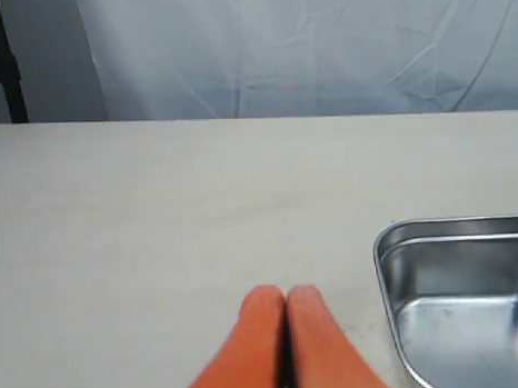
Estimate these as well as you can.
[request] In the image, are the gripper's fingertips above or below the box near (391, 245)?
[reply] Below.
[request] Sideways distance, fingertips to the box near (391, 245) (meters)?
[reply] Right by 0.075m.
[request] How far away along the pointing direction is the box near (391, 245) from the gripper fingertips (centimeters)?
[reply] About 23.2cm.
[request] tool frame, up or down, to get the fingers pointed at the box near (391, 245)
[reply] Down.
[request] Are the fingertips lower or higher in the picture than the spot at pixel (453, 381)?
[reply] Higher.
